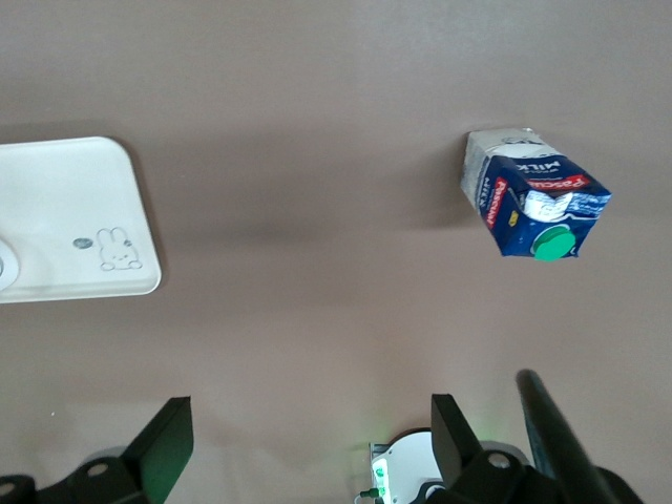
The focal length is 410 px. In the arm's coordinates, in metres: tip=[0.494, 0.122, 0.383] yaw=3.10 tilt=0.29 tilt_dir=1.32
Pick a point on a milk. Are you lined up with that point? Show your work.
Milk: pixel (530, 194)
Spot straight below the gripper: (345, 182)
Offset right in the picture: about 0.151 m
Offset up in the picture: about 0.038 m, ignoring height (the point only appears below the landing spot because of the viewpoint)
Picture right, in the arm's axes = (cos(yaw), sin(yaw)) = (cos(3.10), sin(3.10)) = (-0.999, 0.042)
Picture up, in the arm's axes = (-sin(yaw), cos(yaw)) = (-0.042, -0.999)
Move = offset right * picture right + offset up * picture up = 0.151 * (-0.999, 0.042) + 0.038 * (-0.042, -0.999) = (-0.152, -0.032) m
New position = tip + move = (0.494, 0.122) + (-0.152, -0.032) = (0.342, 0.090) m
Distance to move = sqrt((-0.152)^2 + (-0.032)^2) = 0.155 m
Lined up (within 0.02 m)? 0.155 >= 0.02, so no
